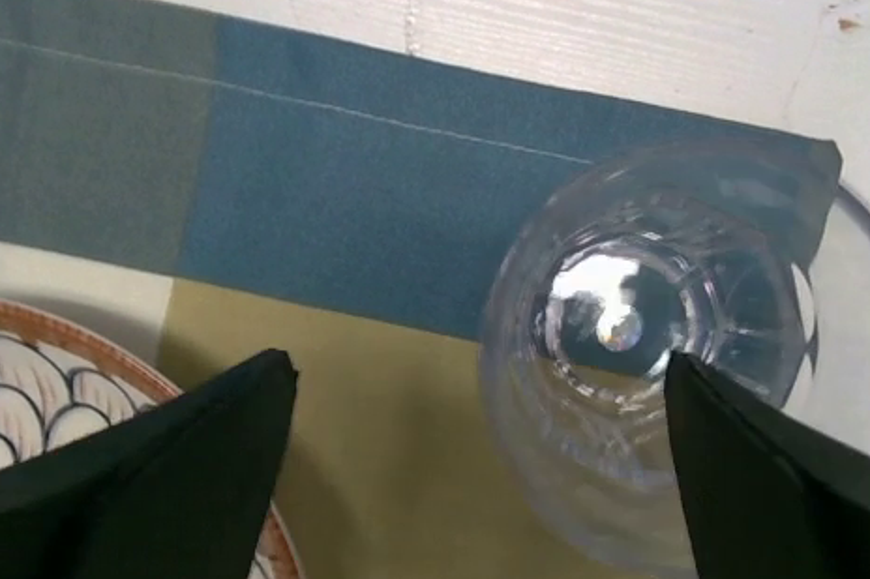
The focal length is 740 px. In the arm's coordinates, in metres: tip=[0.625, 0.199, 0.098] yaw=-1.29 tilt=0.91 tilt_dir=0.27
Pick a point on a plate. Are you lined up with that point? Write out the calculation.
Plate: pixel (10, 383)
Going straight down, the gripper lands at: (486, 346)
Error right in the image ≈ -0.134 m
Error up in the image ≈ -0.010 m
Image right, in the arm's axes = (cos(yaw), sin(yaw)) = (cos(-1.29), sin(-1.29)) = (0.277, -0.961)
Image up, in the arm's axes = (-sin(yaw), cos(yaw)) = (0.961, 0.277)
Move = error right × image right + error up × image up = -0.134 × (0.277, -0.961) + (-0.010) × (0.961, 0.277) = (-0.047, 0.126) m
New position = tip + move = (0.625, 0.199) + (-0.047, 0.126) = (0.578, 0.325) m
Length of the move = √((-0.047)² + 0.126²) = 0.134 m
Lined up (within 0.02 m)? 0.134 ≥ 0.02, so no
